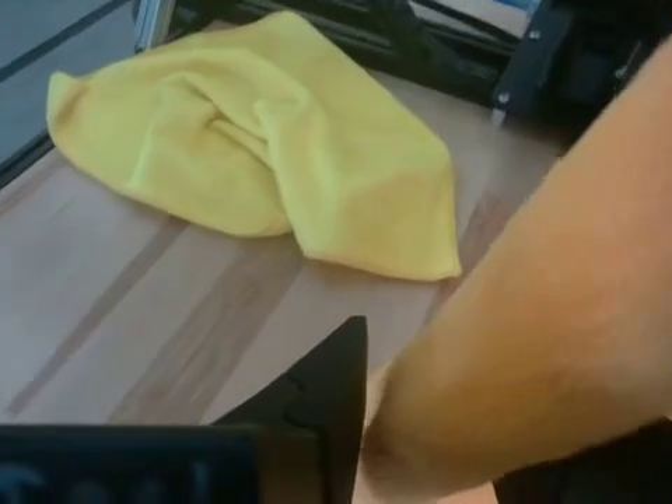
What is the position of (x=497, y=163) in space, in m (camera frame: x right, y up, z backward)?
(0.132, 0.072, -0.362)

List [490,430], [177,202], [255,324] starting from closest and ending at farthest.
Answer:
1. [490,430]
2. [255,324]
3. [177,202]

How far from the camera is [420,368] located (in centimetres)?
7.0

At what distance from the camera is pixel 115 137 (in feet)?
1.198

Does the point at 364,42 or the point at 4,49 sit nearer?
the point at 364,42

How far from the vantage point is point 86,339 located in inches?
11.22

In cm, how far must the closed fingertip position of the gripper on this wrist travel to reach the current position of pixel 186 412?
19.5

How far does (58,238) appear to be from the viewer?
0.327 m

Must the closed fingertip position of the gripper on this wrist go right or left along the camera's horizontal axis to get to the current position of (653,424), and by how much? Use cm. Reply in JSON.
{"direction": "right", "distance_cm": 1.8}

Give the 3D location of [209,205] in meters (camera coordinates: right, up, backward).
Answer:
(-0.088, 0.033, -0.328)

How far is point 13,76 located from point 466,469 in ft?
7.292

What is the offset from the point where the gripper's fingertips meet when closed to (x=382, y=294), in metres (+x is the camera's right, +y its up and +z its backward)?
(0.012, -0.009, -0.189)

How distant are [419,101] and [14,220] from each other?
12.94 inches

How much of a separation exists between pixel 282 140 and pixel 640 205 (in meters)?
0.302

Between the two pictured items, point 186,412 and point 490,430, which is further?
point 186,412

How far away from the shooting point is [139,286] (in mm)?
305

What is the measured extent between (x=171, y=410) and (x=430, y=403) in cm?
22.9

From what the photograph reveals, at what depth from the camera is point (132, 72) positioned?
0.402 meters

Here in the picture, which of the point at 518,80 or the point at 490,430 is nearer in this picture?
the point at 490,430

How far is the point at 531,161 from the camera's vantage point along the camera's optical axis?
1.191 ft

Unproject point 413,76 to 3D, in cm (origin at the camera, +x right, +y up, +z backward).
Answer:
(7.2, 16.2, -41.7)

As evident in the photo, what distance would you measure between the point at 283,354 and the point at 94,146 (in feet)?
0.748

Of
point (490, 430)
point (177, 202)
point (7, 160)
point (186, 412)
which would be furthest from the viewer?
point (7, 160)

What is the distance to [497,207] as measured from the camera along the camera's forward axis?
33.7cm

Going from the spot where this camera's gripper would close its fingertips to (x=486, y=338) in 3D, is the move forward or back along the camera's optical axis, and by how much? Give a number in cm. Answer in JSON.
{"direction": "back", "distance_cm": 5.1}

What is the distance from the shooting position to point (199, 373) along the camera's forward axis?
271 mm

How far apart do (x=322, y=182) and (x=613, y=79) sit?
24.5 centimetres
